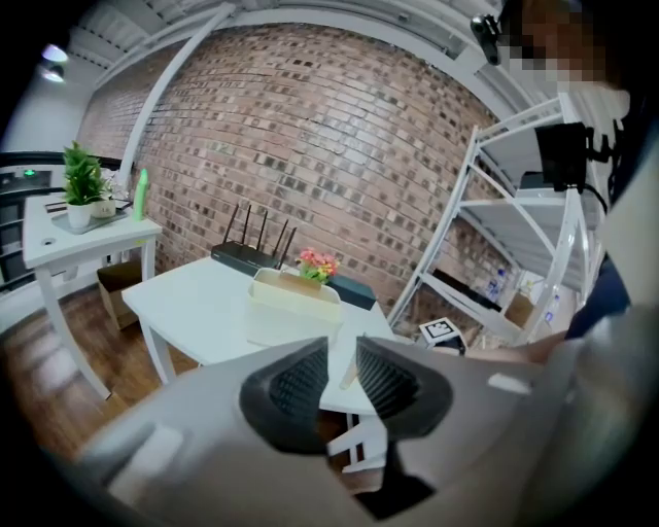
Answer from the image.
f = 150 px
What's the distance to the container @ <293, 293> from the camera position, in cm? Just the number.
32.5

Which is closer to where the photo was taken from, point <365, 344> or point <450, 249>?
point <365, 344>

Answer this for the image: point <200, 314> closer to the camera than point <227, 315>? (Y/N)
Y

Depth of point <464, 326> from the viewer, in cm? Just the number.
91.6

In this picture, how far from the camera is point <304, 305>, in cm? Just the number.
33.6

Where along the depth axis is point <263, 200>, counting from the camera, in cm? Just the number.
69.8

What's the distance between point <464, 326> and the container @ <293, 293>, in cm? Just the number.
130.1

